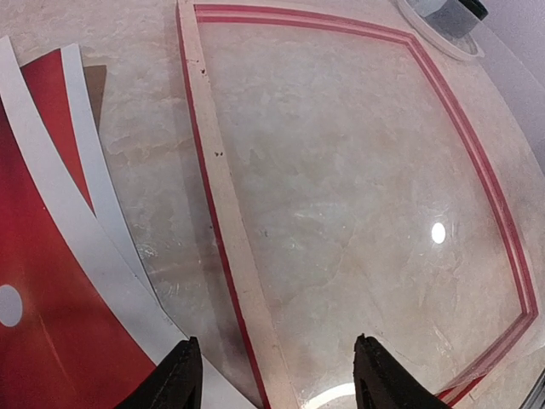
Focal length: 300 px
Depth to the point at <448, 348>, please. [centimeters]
I'd estimate 21.2 cm.

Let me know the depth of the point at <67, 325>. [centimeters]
The depth is 13.8 cm.

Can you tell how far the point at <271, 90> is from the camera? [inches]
Looks like 9.8 in.

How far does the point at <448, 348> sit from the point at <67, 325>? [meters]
Just about 0.288 m.

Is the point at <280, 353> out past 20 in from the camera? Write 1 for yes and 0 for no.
0

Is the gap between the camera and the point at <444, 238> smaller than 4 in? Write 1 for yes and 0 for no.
0

